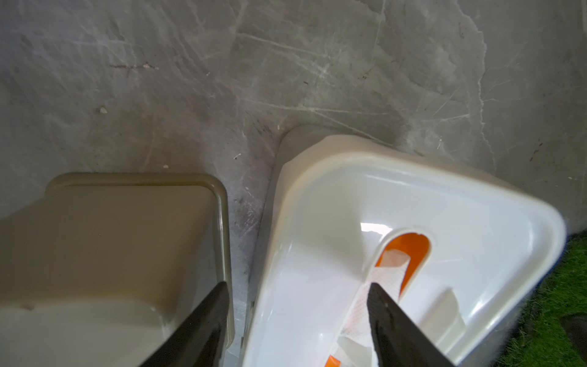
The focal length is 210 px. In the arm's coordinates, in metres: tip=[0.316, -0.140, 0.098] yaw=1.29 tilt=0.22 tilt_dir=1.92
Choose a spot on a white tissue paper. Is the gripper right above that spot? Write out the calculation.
White tissue paper: pixel (358, 308)
Where the gripper would land: (292, 284)
Offset right in the image ≈ 0.039 m
Offset up in the image ≈ -0.025 m
Image right, in the arm's axes = (cos(yaw), sin(yaw)) = (cos(1.29), sin(1.29)) = (0.277, 0.961)
Image up, in the arm's axes = (-sin(yaw), cos(yaw)) = (-0.961, 0.277)
Move = offset right × image right + offset up × image up = 0.039 × (0.277, 0.961) + (-0.025) × (-0.961, 0.277) = (0.035, 0.031) m
New position = tip + move = (0.316, -0.140) + (0.035, 0.031) = (0.351, -0.109) m
Distance to move = √(0.035² + 0.031²) = 0.047 m
Lined up (within 0.02 m)? 0.047 ≥ 0.02, so no
